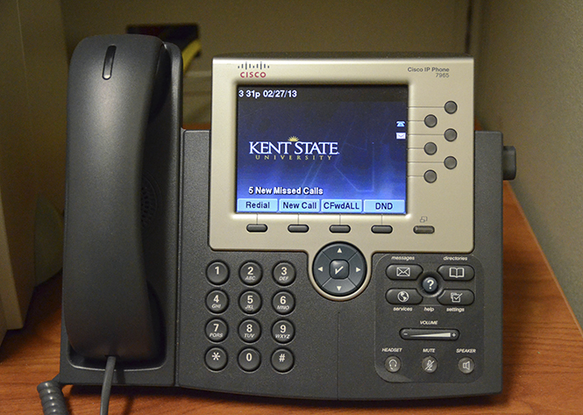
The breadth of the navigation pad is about 1.3 in.
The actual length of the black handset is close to 7.4 in.
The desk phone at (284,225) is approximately 10.5 in in width.
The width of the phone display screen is 4.1 in.
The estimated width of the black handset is 2.4 in.
